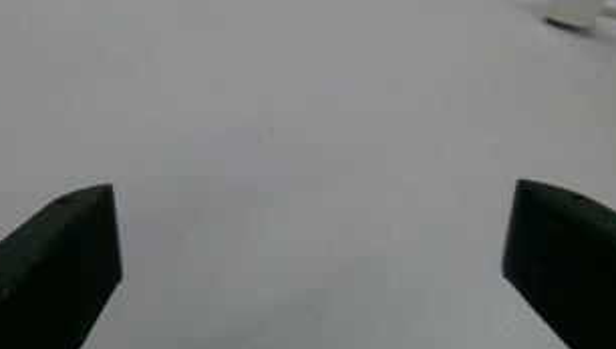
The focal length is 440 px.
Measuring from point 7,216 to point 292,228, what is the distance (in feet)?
0.394

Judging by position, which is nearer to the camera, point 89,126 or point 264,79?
point 89,126

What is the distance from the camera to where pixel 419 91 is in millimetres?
276

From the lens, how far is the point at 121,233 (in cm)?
17.3

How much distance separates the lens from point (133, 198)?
0.186 meters

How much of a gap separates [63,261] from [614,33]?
1.438 feet

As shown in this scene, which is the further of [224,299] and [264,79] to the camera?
[264,79]

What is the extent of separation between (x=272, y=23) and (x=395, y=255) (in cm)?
19.9

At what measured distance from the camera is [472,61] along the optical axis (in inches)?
12.26

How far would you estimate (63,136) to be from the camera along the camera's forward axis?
0.206 meters

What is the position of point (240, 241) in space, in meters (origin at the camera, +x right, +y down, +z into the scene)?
(-0.028, 0.028, 0.180)

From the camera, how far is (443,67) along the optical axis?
30.0 centimetres

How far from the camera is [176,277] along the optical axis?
0.164 metres

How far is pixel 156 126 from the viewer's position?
0.220 m

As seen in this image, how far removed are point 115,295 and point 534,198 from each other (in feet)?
0.451

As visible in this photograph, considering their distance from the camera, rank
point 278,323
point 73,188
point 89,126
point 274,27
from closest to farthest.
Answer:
point 278,323
point 73,188
point 89,126
point 274,27

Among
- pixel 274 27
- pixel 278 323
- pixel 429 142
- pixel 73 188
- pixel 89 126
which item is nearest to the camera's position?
pixel 278 323

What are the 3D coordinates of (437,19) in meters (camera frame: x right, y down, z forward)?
(0.100, -0.121, 0.351)

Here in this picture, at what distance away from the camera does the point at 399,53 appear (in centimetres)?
30.5

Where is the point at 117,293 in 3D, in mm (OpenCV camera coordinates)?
(-71, 44, 156)

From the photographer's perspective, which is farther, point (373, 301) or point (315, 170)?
point (315, 170)

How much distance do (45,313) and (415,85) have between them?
25.3 centimetres

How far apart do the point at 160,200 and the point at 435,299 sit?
122 mm
